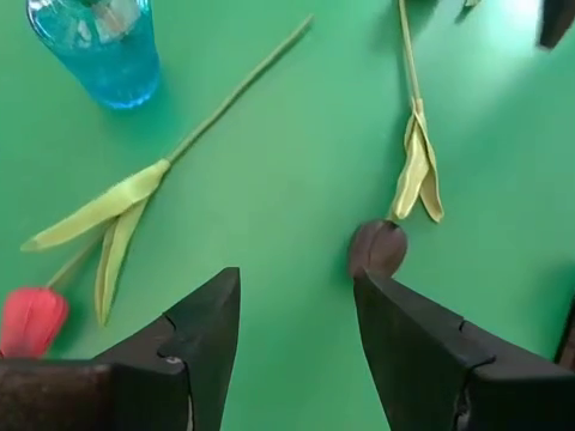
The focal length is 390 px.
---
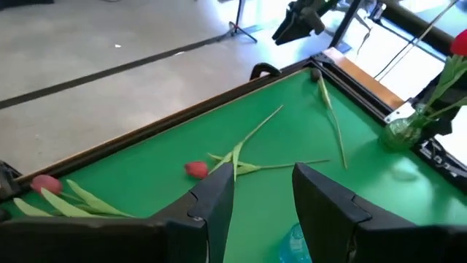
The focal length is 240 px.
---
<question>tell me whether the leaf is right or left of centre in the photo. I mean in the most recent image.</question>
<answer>Left.</answer>
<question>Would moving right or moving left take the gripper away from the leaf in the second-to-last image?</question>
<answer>Right.</answer>
